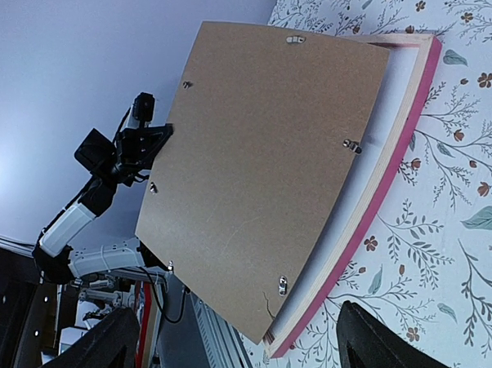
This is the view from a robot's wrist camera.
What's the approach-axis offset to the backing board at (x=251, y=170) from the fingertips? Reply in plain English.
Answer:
For the fingertips to be even with the backing board at (x=251, y=170), the arm must advance 255 mm.
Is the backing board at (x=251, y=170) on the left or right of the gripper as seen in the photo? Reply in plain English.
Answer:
To reach the backing board at (x=251, y=170), the hand has to go right.
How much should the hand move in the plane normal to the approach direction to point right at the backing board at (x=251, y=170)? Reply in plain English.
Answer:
The in-plane displacement from the gripper axis to the backing board at (x=251, y=170) amounts to 23 mm to the right and 47 mm down.
